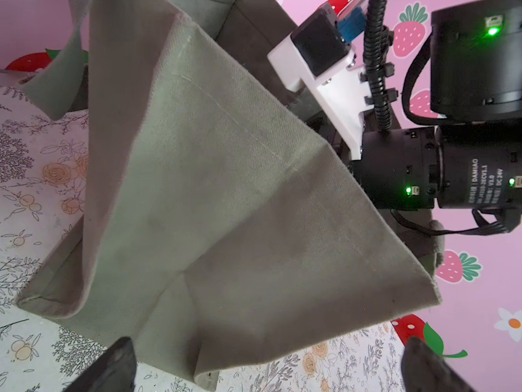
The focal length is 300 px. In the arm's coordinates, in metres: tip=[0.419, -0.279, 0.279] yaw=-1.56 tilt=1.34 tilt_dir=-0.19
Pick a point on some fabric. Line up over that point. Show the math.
Fabric: at (230, 216)
Spot straight below the gripper: below the picture
Error right in the picture ≈ 0.019 m
Error up in the picture ≈ 0.099 m
Picture right, in the arm's axes = (cos(yaw), sin(yaw)) = (cos(-1.56), sin(-1.56)) = (0.011, -1.000)
Picture up, in the arm's axes = (-sin(yaw), cos(yaw)) = (1.000, 0.011)
Move = error right * picture right + error up * picture up = 0.019 * (0.011, -1.000) + 0.099 * (1.000, 0.011) = (0.099, -0.018) m
Target = tip + move = (0.419, -0.279) + (0.099, -0.018) = (0.518, -0.297) m
Distance to move = sqrt(0.099^2 + (-0.018)^2) = 0.101 m
Already lined up (within 0.02 m)? 0.101 >= 0.02, so no
